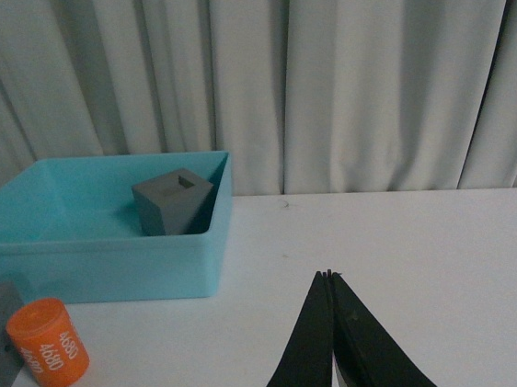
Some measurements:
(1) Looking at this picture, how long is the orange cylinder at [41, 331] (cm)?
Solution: 9.3 centimeters
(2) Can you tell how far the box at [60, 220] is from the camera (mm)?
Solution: 639 millimeters
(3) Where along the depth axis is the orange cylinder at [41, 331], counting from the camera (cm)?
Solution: 33.6 centimeters
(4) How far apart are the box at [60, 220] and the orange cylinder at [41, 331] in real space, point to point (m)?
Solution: 0.357 meters
